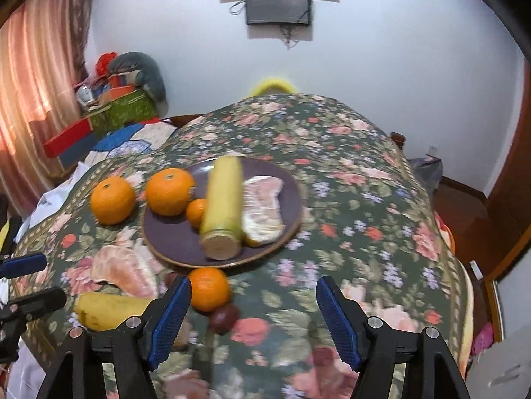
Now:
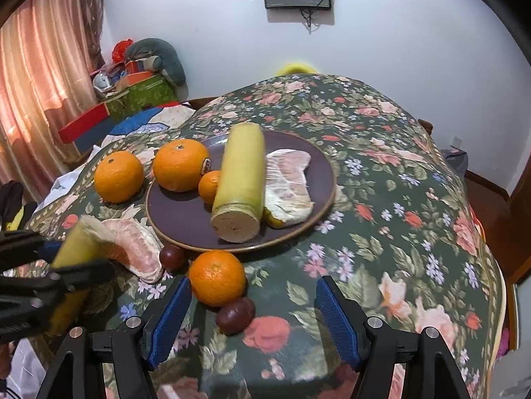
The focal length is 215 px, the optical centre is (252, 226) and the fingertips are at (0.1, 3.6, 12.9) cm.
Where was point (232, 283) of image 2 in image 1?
[219, 292]
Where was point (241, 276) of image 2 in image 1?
[226, 287]
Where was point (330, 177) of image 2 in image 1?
[299, 200]
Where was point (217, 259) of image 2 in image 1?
[207, 274]
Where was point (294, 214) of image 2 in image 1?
[267, 236]
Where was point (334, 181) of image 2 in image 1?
[303, 203]
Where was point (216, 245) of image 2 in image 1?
[205, 263]
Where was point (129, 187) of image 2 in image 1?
[124, 210]
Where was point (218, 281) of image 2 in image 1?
[208, 291]
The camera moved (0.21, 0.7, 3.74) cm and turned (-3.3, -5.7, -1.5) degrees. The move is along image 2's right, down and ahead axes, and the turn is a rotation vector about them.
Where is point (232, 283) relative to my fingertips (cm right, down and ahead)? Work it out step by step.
In image 1: (219, 292)
Lens distortion: small
Without the rotation = (219, 292) rotated by (3.3, 5.7, 1.5) degrees = (239, 277)
Disparity in x = 239 - 232 = 7 px, too small to triangulate
Depth ≈ 12.2 cm
Right of the camera = (x - centre x) × depth / focal length = (232 - 252) × 12.2 / 215 = -1.1 cm
Down from the camera = (y - centre y) × depth / focal length = (283 - 226) × 12.2 / 215 = 3.2 cm
Offset = (right, down, depth) - fingertips = (-1.1, 3.2, 12.2) - (0.1, 3.6, 12.9) = (-1.2, -0.4, -0.7) cm
Between the fingers? yes
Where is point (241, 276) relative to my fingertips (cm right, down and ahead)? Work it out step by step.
In image 1: (226, 287)
Lens distortion: small
Without the rotation = (226, 287) rotated by (3.3, 5.7, 1.5) degrees = (246, 273)
Disparity in x = 246 - 241 = 5 px, too small to triangulate
Depth ≈ 12.7 cm
Right of the camera = (x - centre x) × depth / focal length = (241 - 252) × 12.7 / 215 = -0.6 cm
Down from the camera = (y - centre y) × depth / focal length = (276 - 226) × 12.7 / 215 = 3.0 cm
Offset = (right, down, depth) - fingertips = (-0.6, 3.0, 12.7) - (0.1, 3.6, 12.9) = (-0.7, -0.6, -0.2) cm
Between the fingers? yes
